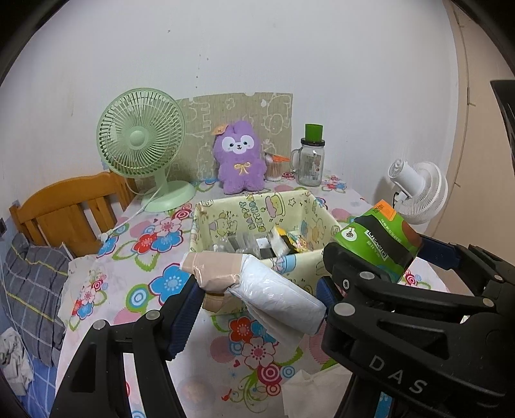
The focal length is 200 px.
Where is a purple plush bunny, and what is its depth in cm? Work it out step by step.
Position in the image: (237, 150)
Edge pixels: (218, 162), (260, 153)
Size in the image = √((260 - 218)² + (162 - 153)²) = 43 px
True size ≈ 12.0 cm
Distance = focal length × true size / size in the image = 200 × 12.0 / 43 = 55.8 cm
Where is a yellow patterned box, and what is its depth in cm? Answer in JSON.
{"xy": [295, 209], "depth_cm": 34.9}
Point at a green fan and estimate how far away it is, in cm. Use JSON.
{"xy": [140, 132], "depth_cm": 32.5}
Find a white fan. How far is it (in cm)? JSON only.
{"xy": [422, 183], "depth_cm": 58.4}
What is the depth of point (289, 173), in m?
0.677
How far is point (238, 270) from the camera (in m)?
0.106
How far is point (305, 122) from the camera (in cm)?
59.7
